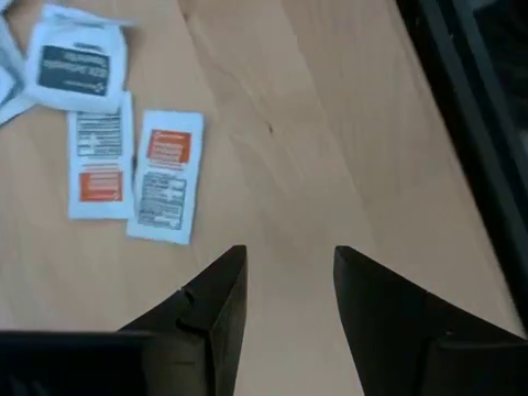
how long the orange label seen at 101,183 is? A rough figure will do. At full length, the orange label seen at 101,183 measures close to 0.02 meters.
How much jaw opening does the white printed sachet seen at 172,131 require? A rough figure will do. The breadth of the white printed sachet seen at 172,131 is about 0.03 meters.
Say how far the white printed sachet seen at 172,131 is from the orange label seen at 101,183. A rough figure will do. Straight-line distance, the white printed sachet seen at 172,131 to the orange label seen at 101,183: 0.04 meters.
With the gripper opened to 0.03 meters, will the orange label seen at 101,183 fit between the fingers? Yes
